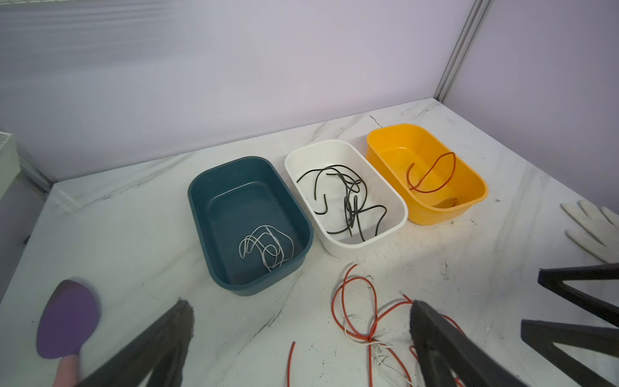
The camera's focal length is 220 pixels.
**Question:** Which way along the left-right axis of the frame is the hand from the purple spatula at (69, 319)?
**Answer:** Right

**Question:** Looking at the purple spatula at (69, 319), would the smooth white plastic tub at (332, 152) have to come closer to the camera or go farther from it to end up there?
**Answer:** Closer

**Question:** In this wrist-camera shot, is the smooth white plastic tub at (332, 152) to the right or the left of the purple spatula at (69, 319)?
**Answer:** Right

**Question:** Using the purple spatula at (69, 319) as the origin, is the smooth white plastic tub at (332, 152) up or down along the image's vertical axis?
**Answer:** Up

